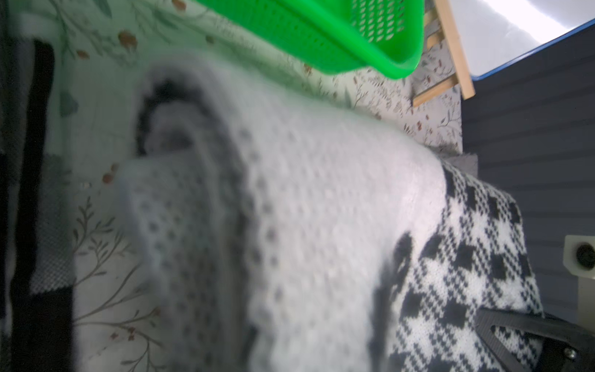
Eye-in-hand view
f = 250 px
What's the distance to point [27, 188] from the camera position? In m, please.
Approx. 0.146m
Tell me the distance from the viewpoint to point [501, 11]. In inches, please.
Approx. 12.8in
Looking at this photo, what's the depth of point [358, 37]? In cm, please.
Approx. 19.4cm
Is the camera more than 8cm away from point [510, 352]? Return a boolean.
True
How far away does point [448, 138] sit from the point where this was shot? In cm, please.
Approx. 51.8cm
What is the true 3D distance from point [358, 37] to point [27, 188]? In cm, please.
Approx. 23.0cm
